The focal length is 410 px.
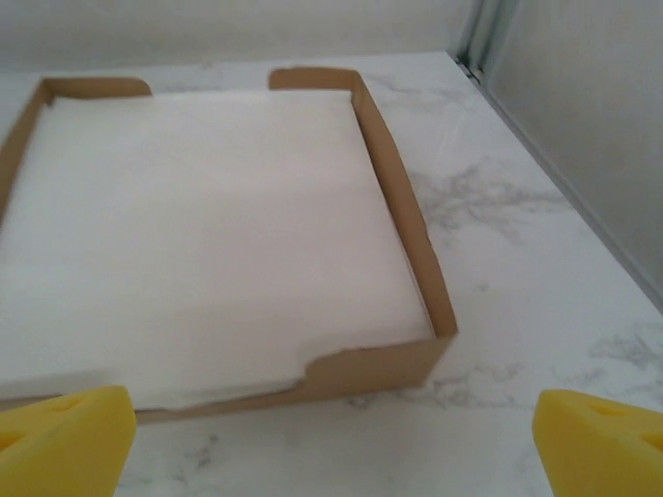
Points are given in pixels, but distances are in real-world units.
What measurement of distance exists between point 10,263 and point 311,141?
165mm

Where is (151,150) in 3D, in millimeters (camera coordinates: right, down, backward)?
(-104, -58, -235)

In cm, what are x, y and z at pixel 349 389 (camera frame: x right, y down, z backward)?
(0.8, 6.5, -19.3)

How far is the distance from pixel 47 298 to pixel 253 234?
0.092m

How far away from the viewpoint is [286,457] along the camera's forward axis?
7.25 inches

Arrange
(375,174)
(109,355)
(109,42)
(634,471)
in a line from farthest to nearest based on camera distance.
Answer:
(109,42), (375,174), (109,355), (634,471)

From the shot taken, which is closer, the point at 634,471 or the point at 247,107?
the point at 634,471

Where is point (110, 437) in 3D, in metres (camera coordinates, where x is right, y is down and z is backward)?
(-0.047, 0.039, -0.085)

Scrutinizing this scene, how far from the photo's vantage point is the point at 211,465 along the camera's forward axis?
18.0 cm

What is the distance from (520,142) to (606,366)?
0.216m

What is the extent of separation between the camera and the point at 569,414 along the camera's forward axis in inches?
3.18

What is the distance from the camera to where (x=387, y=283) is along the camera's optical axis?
0.188 metres

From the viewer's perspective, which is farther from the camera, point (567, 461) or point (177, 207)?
point (177, 207)

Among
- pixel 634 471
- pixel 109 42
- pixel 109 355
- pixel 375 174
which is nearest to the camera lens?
pixel 634 471

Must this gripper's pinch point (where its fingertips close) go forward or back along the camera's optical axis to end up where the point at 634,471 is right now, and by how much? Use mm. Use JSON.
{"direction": "back", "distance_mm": 29}

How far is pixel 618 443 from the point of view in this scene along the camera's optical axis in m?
0.067

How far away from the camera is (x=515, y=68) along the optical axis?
42.6cm

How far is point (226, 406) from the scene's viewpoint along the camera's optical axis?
0.183 metres

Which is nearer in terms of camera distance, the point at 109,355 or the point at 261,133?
the point at 109,355

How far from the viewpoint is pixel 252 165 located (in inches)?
9.12

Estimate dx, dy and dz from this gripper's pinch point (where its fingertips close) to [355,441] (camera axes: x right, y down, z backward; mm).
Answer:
(11, 54, -97)

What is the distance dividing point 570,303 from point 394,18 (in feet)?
1.120

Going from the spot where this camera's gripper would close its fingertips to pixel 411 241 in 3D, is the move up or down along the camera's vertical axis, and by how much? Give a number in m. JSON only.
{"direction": "up", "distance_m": 0.041}

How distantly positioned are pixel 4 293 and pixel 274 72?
0.205m

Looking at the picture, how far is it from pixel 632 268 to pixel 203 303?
0.294 m

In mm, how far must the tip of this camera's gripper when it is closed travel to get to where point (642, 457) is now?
57

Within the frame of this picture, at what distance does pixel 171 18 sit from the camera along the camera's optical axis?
380 mm
